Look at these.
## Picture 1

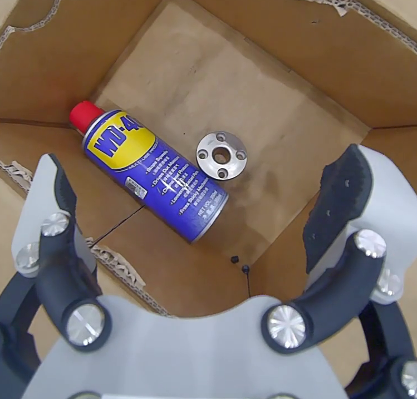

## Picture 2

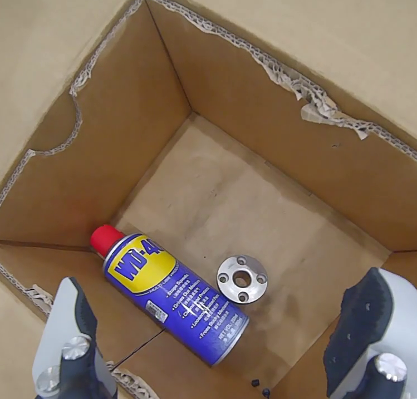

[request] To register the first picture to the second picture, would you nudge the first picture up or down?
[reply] down
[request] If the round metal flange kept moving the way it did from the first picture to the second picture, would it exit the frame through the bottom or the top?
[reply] the bottom
